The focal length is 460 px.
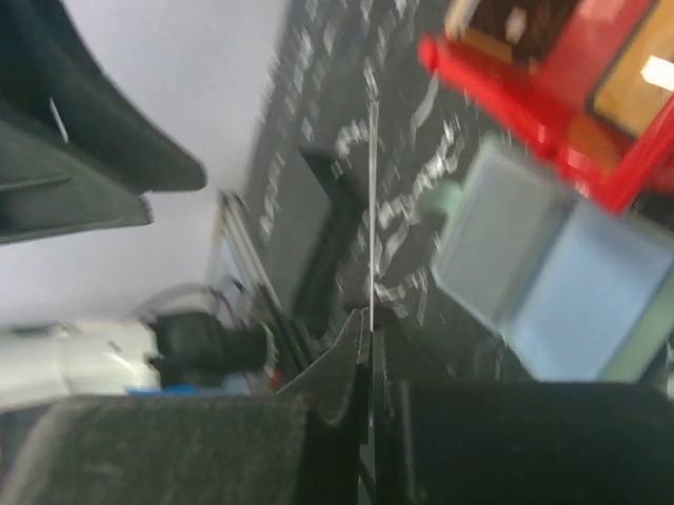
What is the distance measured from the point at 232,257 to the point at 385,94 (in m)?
0.46

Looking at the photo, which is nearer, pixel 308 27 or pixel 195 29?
pixel 308 27

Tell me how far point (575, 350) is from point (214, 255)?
736mm

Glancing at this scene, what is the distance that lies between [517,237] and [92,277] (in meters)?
0.75

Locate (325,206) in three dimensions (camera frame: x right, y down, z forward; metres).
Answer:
(-0.009, -0.043, 0.438)

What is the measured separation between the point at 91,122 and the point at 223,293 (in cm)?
59.3

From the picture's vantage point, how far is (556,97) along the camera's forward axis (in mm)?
245

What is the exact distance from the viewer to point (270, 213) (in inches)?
25.01

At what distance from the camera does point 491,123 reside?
291 millimetres

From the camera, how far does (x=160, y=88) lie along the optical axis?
2.159ft

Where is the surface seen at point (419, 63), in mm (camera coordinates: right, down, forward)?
(66, -150, 358)

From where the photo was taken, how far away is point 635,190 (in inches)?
5.53

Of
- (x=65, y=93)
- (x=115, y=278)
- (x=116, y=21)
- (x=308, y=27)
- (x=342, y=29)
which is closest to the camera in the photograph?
(x=65, y=93)

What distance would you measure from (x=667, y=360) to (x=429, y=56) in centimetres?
18.4

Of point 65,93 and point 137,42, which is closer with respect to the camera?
point 65,93

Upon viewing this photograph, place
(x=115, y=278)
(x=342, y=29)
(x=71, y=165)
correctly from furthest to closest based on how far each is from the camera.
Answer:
(x=115, y=278) > (x=342, y=29) > (x=71, y=165)

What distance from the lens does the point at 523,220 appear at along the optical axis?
24.7cm

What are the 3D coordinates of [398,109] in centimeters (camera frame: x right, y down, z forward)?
(5.2, -12.0, 38.1)

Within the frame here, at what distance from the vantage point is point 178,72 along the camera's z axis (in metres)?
0.65

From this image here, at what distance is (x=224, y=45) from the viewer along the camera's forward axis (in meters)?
0.65

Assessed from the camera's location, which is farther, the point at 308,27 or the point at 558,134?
the point at 308,27

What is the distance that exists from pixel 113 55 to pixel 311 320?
430 millimetres

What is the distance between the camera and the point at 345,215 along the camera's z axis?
443 mm
